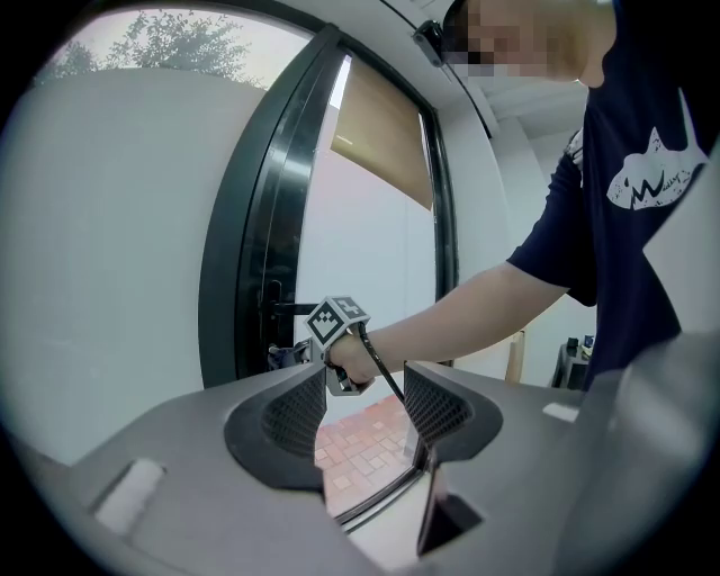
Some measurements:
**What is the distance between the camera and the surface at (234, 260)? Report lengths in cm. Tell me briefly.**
From the viewpoint of this photo, the surface at (234, 260) is 25.0 cm away.

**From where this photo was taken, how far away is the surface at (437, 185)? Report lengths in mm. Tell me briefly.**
The surface at (437, 185) lies at roughly 860 mm from the camera.

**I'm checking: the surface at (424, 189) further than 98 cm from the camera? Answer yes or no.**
no

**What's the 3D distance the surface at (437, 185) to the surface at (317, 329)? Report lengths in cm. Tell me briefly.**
The 3D distance between the surface at (437, 185) and the surface at (317, 329) comes to 101.8 cm.

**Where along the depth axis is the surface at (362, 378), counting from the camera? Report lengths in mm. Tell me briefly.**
In camera coordinates, the surface at (362, 378) has a depth of 250 mm.

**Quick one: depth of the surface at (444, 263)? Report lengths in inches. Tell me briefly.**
Along the camera's viewing axis, the surface at (444, 263) is 33.6 in out.

